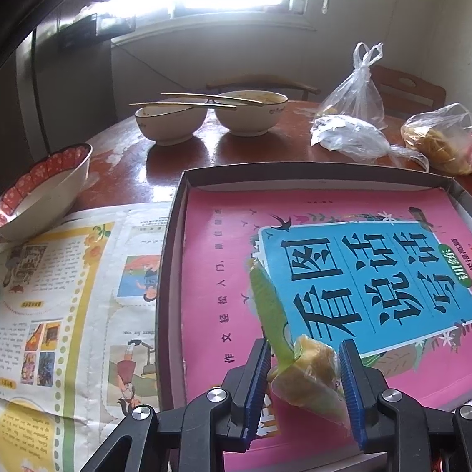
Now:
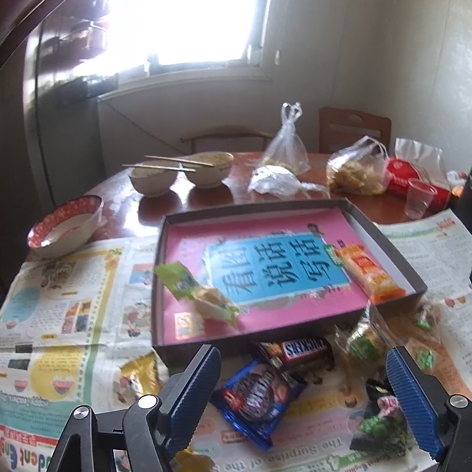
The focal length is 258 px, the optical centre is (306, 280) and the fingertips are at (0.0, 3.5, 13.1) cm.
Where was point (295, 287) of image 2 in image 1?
[420, 324]
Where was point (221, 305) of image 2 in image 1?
[334, 385]
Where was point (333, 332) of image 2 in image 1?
out of view
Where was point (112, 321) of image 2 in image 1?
[92, 374]
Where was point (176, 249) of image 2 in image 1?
[202, 233]
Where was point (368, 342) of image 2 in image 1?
out of view
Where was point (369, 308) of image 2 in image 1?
out of view
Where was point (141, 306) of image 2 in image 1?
[140, 348]
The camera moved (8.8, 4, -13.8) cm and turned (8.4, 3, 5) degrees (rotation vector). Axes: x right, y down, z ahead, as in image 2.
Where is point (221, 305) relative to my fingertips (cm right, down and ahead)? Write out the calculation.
Match in image 1: (334, 385)
Lens distortion: small
Corrected for the turn = (334, 385) rotated by (-8.4, -3, -5) degrees = (333, 429)
Shift in y = 429 - 305 = 124 px
Pixels from centre = 429 - 280 = 149 px
Depth = (focal length · move down - pixels from centre · move ahead) / shift = (258 · 4 - 149 · (-13.8)) / 124 = (1032 - (-2056.2)) / 124 = 3088.2 / 124 = 24.9 cm
Right of the camera ≈ -8.6 cm
Down from the camera ≈ 2.5 cm
From the fingertips = (right, down, depth) - fingertips = (-8.6, 2.5, 24.9) - (0.0, 3.5, 13.1) = (-8.6, -1.0, 11.8) cm
Is that point where the fingertips would close? no
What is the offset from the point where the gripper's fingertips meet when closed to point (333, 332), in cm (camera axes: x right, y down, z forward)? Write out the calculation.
Match in image 1: out of view, so can't triangulate
Estimated depth ≈ 23.2 cm
Right of the camera = (x - centre x) · depth / focal length = (333 - 306) · 23.2 / 258 = 2.4 cm
Down from the camera = (y - centre y) · depth / focal length = (332 - 280) · 23.2 / 258 = 4.7 cm
From the fingertips = (right, down, depth) - fingertips = (2.4, 4.7, 23.2) - (0.0, 3.5, 13.1) = (2.4, 1.2, 10.1) cm
Is that point where the fingertips would close? no
